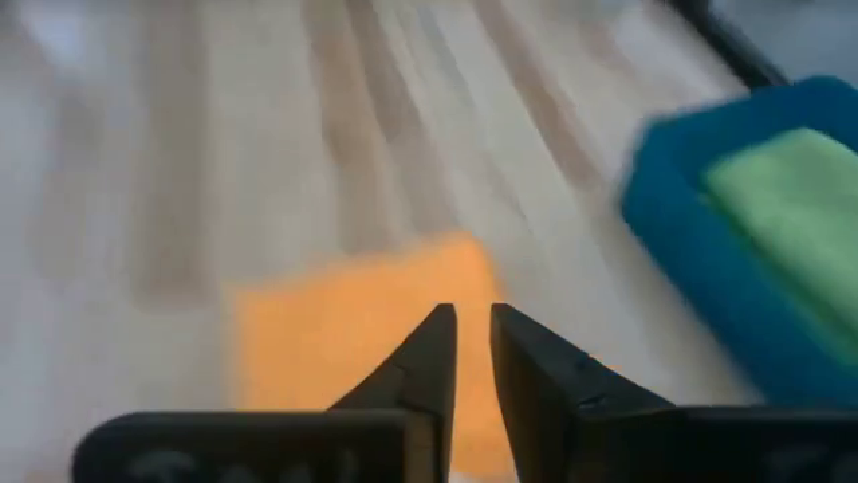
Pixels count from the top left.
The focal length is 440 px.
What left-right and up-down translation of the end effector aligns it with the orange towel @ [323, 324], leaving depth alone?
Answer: 77 mm left and 85 mm down
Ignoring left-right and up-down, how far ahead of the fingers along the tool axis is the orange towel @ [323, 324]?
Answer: 138 mm
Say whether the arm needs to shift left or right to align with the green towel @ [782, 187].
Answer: Right
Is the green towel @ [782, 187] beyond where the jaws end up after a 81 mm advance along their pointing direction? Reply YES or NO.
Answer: YES
